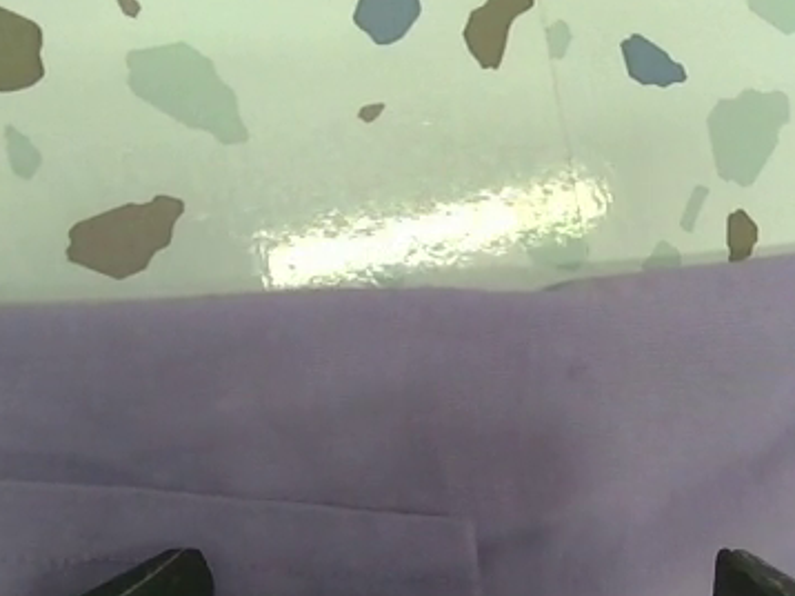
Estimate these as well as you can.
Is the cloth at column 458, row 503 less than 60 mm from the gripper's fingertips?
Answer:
Yes.
